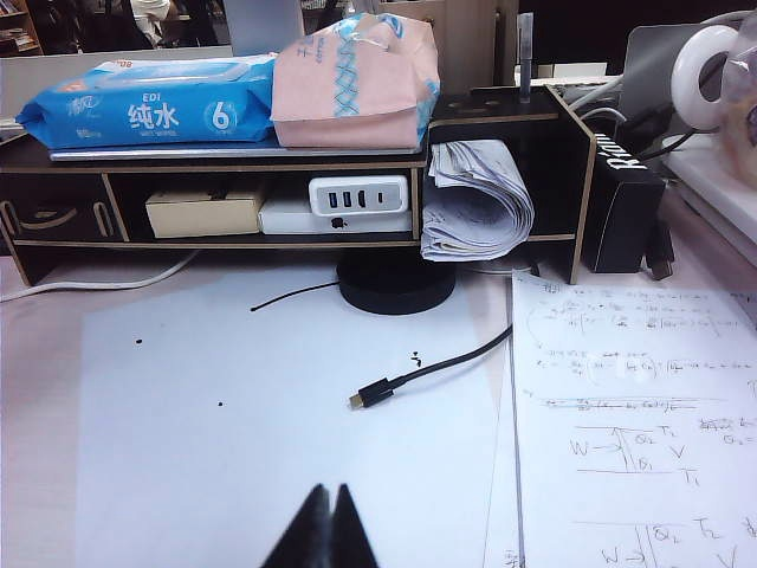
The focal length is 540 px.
**Is the pink pack at pixel <356, 71> within 0.15 metres of the gripper's fingertips by straight-line distance?
1) Yes
2) No**
2) No

**Would moving the gripper to the right take it toward the blue wipes pack at pixel <148, 113>?
1) No
2) Yes**
1) No

**Toward which side of the frame must the handwritten page be moved to get to the pink pack at pixel <356, 71>? Choose left or right.
1) left
2) right**
1) left

**To drag the pink pack at pixel <356, 71> across to the handwritten page, does it go up or down in the image?
1) up
2) down**
2) down

